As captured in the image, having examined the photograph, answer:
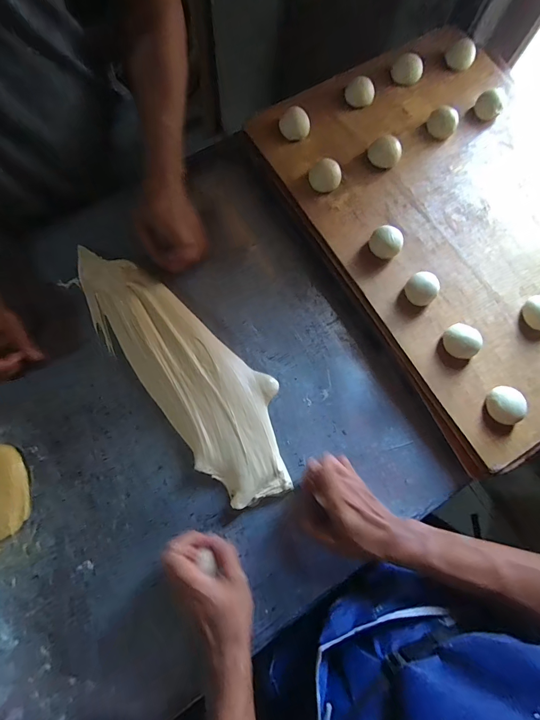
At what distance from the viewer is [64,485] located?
1.478 ft

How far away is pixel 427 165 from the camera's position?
0.547 metres

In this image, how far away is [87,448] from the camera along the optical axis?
1.518ft

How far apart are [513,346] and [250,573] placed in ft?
1.463

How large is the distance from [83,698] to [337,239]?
0.622m

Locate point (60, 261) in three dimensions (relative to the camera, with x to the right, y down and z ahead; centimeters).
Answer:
(-30.2, -14.2, 52.2)

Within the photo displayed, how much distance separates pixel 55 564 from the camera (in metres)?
0.426

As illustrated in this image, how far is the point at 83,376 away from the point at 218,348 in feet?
0.609

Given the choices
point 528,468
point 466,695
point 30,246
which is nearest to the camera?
point 466,695

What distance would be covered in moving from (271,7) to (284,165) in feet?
2.918

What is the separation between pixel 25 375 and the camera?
46.4cm

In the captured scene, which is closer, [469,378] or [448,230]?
[469,378]

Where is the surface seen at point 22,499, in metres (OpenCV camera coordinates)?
(-0.299, 0.169, 0.439)

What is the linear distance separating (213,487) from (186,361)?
16.3cm

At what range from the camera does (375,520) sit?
0.408 metres

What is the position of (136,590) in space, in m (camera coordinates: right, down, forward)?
(-0.159, 0.273, 0.430)

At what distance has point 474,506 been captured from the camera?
1315 mm

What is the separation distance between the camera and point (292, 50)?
107.9 cm

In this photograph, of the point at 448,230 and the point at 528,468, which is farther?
the point at 528,468

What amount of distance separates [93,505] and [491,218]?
0.668m

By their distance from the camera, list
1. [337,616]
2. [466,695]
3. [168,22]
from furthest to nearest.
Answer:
1. [168,22]
2. [337,616]
3. [466,695]

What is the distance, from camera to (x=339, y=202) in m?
0.520

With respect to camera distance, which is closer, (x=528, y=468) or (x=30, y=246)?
(x=30, y=246)
